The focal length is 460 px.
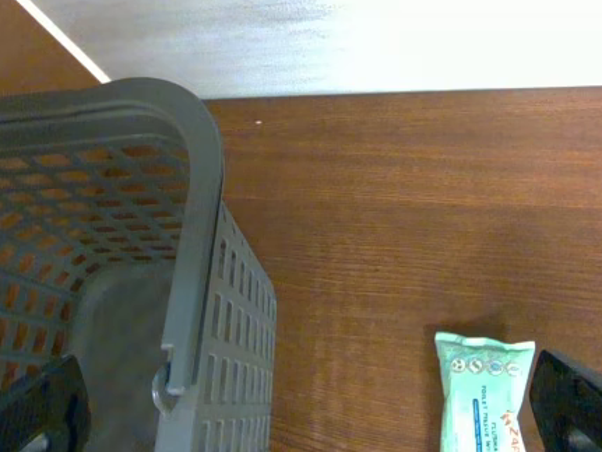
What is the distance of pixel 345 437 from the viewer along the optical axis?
43.0 cm

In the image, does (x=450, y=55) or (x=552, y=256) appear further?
(x=450, y=55)

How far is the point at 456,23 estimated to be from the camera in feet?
1.487

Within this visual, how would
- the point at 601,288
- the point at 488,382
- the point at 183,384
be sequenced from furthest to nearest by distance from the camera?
the point at 601,288
the point at 488,382
the point at 183,384

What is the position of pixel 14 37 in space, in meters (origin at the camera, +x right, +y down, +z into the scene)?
(-0.331, -0.218, 0.524)

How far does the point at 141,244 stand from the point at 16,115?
223 mm

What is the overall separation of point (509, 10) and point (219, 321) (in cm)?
39.6

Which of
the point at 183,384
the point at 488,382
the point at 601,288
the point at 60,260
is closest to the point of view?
the point at 183,384

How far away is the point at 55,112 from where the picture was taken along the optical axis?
0.267 metres

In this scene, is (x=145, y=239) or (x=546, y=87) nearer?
(x=145, y=239)

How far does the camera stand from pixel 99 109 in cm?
26.2

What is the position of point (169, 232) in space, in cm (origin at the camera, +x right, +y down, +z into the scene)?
(-12.6, 0.7, 44.1)

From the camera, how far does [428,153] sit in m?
0.520

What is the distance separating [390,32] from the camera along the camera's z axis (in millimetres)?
479

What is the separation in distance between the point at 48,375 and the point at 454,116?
1.722 ft

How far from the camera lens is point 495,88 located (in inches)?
20.91

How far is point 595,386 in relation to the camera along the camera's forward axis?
3.02 inches

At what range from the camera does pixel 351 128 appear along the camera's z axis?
0.560m

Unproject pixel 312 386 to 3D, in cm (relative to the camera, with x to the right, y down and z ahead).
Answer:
(1.1, 16.0, 45.5)

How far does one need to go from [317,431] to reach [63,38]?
55.3 centimetres

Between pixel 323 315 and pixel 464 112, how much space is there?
0.288 meters

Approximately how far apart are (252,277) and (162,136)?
0.460ft

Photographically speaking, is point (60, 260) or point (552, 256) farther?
point (60, 260)
